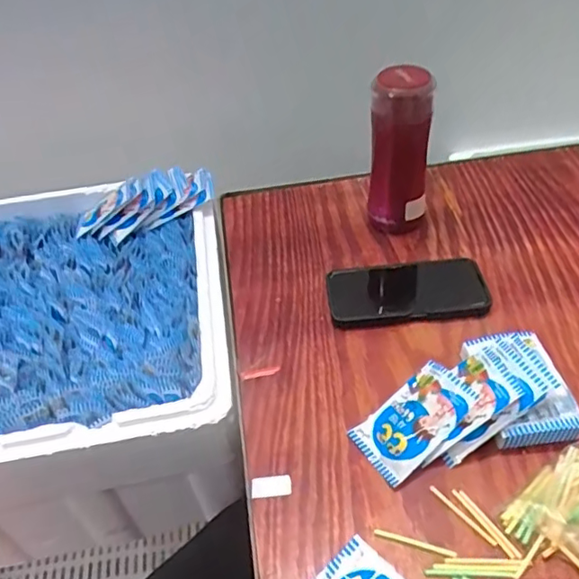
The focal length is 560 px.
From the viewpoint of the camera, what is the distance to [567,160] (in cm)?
77.5

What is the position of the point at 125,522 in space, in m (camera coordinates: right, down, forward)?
(-0.181, 0.258, 0.617)

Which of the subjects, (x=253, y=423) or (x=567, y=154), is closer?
(x=253, y=423)

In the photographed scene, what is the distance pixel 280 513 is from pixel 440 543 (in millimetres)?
125

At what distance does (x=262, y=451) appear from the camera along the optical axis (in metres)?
0.486

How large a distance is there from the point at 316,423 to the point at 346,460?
0.045 meters

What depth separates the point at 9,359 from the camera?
0.608m

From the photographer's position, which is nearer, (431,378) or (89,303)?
(431,378)

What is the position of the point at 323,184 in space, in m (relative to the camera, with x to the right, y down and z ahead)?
(0.047, -0.146, 0.773)

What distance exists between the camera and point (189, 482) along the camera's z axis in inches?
22.51

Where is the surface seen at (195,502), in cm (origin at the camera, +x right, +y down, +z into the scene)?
(-10.1, 22.9, 60.0)

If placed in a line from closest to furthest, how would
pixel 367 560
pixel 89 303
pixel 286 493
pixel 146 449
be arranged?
pixel 367 560
pixel 286 493
pixel 146 449
pixel 89 303

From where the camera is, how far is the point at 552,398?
1.522 feet

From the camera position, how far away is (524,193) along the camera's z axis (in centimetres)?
72.4

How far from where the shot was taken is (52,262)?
28.72 inches

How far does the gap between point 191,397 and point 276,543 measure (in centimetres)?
15.4

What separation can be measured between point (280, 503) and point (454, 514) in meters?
0.137

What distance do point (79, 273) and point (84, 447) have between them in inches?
10.94

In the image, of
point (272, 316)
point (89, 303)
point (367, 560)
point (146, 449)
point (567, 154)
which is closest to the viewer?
point (367, 560)

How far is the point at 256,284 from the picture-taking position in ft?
2.119

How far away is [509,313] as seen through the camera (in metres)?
0.584

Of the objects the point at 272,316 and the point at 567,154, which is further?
the point at 567,154

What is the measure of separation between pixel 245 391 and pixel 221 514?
0.169 m
